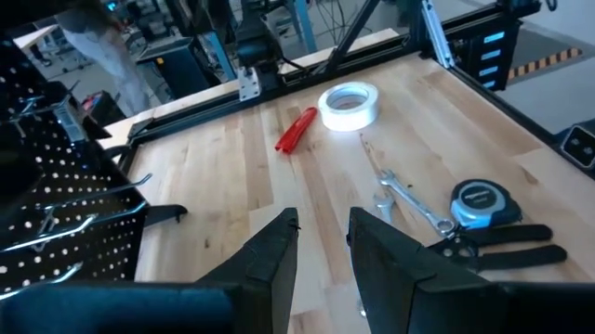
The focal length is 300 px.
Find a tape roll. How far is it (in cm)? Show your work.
Pixel: (348, 102)
Endpoints: (319, 108), (377, 105)
Size in the image = sqrt((377 - 319)**2 + (108 - 105)**2) = 58 px
True size ~ 10.8 cm
Depth = focal length * true size / size in the image = 300 * 10.8 / 58 = 55.9 cm
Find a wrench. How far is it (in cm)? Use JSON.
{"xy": [444, 226], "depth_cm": 37.5}
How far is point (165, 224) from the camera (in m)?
0.52
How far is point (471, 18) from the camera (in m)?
0.71
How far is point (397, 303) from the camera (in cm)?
6.8
